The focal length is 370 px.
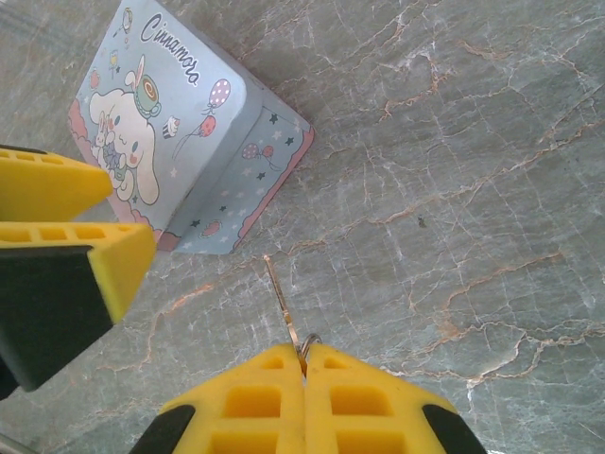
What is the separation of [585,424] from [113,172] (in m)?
0.307

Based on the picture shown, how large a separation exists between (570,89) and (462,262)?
10.1cm

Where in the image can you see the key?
(284, 303)

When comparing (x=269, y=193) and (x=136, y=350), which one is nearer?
(x=269, y=193)

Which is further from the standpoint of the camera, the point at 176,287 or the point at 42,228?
the point at 176,287

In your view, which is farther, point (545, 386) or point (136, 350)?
point (136, 350)

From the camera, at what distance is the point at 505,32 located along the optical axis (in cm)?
20.0

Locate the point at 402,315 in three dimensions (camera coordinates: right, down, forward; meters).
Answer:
(0.056, 0.053, 0.215)

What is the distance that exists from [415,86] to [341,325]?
0.155 meters

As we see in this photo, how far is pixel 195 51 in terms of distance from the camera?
225 millimetres

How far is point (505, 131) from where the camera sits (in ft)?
0.640

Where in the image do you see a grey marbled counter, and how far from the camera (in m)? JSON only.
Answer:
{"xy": [454, 189], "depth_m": 0.206}

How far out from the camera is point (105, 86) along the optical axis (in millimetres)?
279

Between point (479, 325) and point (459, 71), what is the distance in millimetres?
142

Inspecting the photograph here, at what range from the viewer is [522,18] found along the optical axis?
7.73 inches

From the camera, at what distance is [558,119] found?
7.19 inches

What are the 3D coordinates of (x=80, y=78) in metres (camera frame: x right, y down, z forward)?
(-0.290, -0.188, 0.471)

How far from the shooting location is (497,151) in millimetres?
196

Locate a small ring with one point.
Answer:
(309, 341)

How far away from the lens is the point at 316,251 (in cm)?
25.1
